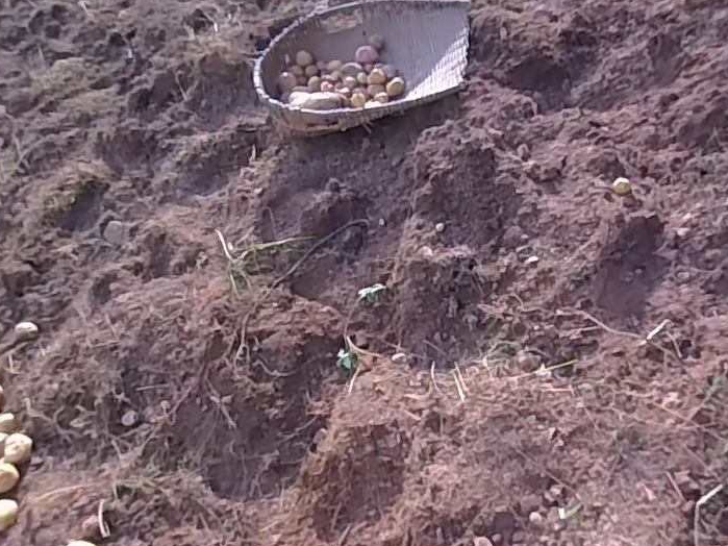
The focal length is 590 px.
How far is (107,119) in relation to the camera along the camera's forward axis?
7.503ft

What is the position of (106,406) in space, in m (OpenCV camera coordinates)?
(-0.598, 0.311, 1.408)

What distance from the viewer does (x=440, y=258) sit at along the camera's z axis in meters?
1.191

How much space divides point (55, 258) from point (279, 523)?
1.172 meters

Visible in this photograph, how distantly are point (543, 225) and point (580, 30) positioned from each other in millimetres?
649

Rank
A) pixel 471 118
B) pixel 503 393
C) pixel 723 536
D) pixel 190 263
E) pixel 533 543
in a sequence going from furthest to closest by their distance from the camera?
pixel 190 263 > pixel 471 118 > pixel 503 393 > pixel 533 543 > pixel 723 536

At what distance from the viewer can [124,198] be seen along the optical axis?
6.352ft

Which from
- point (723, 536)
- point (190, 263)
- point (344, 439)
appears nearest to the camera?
point (723, 536)

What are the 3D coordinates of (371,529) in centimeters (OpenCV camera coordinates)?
(1.4, 45.2, 104.7)

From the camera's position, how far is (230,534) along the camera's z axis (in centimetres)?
116.8

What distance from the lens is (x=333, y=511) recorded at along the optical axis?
1110 millimetres

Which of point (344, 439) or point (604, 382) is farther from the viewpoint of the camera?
point (344, 439)

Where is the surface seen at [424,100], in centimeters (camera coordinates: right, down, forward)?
(15.4, -43.7, 146.9)

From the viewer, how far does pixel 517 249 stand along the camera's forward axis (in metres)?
1.173

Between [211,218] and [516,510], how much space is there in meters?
1.136

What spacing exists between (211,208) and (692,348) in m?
1.281

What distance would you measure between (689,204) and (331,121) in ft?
2.926

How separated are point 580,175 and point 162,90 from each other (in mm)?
1618

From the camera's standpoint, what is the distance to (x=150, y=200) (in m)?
1.895

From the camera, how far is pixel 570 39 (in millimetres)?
1479

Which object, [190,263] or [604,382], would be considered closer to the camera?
[604,382]

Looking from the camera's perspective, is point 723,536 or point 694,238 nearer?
point 723,536

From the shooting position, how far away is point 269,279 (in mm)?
1426
